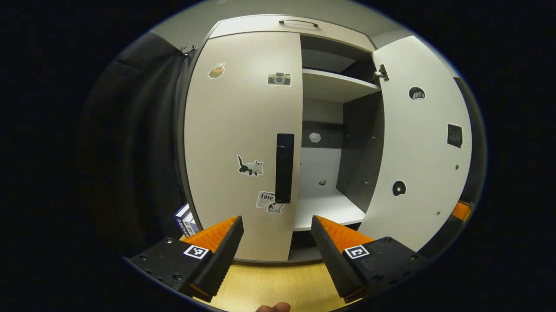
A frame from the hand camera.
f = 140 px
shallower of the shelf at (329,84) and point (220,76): point (220,76)
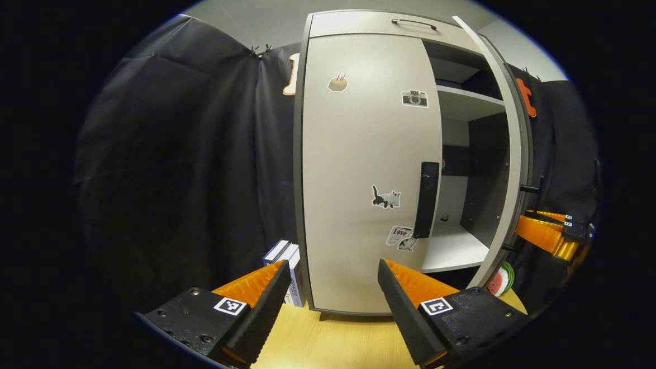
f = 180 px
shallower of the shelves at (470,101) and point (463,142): shelves at (470,101)
